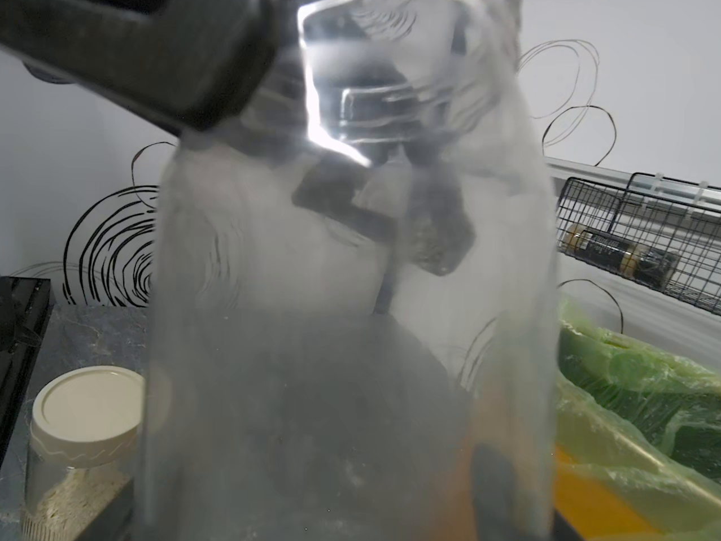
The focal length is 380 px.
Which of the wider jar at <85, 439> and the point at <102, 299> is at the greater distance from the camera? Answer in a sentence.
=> The point at <102, 299>, it's more distant.
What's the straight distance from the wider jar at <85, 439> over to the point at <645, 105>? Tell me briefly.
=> Just about 78.9 centimetres.
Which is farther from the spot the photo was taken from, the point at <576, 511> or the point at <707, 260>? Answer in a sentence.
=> The point at <707, 260> is the farther one.
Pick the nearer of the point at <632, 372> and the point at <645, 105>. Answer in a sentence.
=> The point at <632, 372> is nearer.
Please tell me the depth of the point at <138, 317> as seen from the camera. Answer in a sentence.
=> It's roughly 60.8 centimetres from the lens.
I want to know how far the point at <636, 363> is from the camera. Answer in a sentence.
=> Its depth is about 35.4 centimetres.
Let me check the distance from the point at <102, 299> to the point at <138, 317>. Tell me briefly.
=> Close to 11.9 centimetres.
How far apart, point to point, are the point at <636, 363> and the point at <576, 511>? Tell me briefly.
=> Around 20.9 centimetres, point to point.
